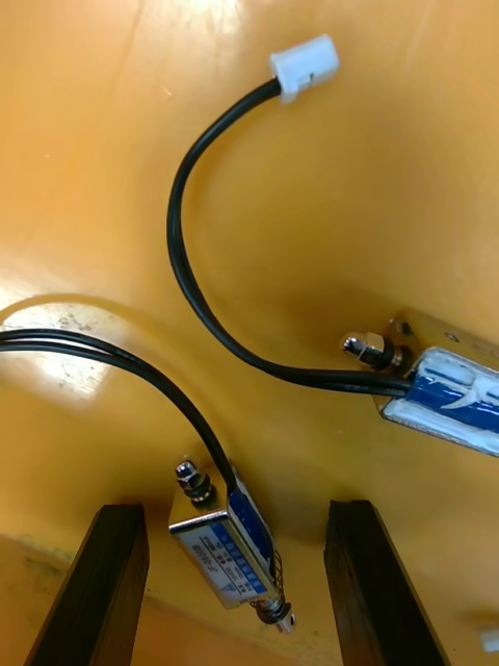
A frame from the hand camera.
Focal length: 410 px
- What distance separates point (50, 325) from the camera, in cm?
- About 8.0 centimeters.
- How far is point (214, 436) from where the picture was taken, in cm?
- About 8.5 centimeters.
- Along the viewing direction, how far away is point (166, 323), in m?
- About 0.079 meters.
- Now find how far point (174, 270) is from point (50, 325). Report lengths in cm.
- About 3.0 centimeters.
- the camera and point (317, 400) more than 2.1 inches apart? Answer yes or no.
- Yes.
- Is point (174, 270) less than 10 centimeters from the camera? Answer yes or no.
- Yes.
